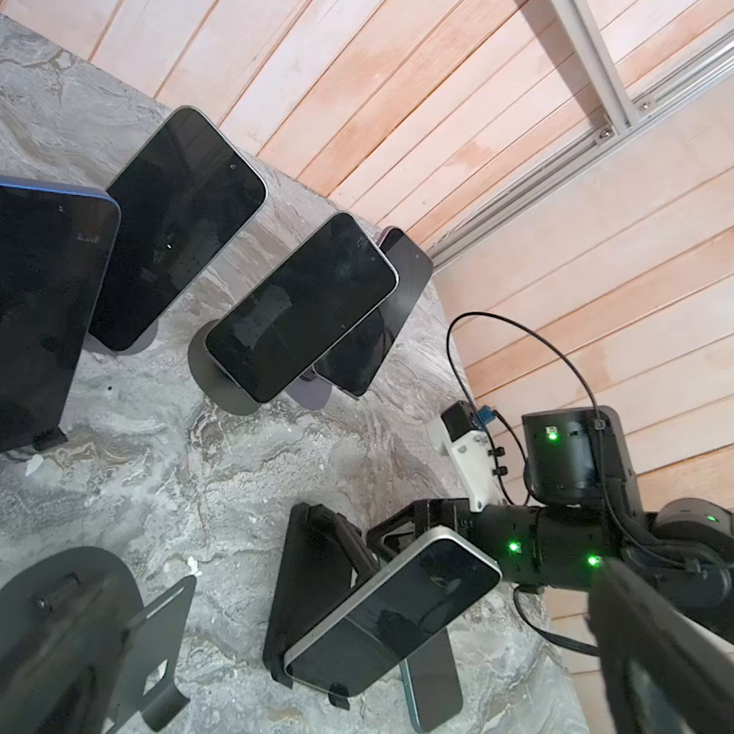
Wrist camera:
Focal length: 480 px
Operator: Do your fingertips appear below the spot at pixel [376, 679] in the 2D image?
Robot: No.
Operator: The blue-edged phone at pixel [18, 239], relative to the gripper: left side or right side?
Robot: That's left.
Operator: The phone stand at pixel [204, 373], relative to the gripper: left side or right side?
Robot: That's left.
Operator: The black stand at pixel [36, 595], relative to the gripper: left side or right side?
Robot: That's left.
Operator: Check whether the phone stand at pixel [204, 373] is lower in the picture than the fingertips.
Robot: No.
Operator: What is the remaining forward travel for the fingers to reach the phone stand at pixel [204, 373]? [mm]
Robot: Around 284 millimetres to go.
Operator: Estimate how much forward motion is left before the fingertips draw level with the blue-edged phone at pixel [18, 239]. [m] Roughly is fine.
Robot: 0.13 metres or so.
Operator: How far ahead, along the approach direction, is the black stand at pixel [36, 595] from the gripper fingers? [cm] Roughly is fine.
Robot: Estimated 11 centimetres.
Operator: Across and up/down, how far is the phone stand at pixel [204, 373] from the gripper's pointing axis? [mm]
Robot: To center the phone stand at pixel [204, 373] on the tool axis, the gripper moves 124 millimetres to the left and 135 millimetres down.
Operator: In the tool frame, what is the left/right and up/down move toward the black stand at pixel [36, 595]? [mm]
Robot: Aligning the claw with the black stand at pixel [36, 595] in the gripper frame takes 169 millimetres to the left and 153 millimetres down.
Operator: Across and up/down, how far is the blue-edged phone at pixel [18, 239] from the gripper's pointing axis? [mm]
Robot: Go 138 millimetres to the left and 25 millimetres up.
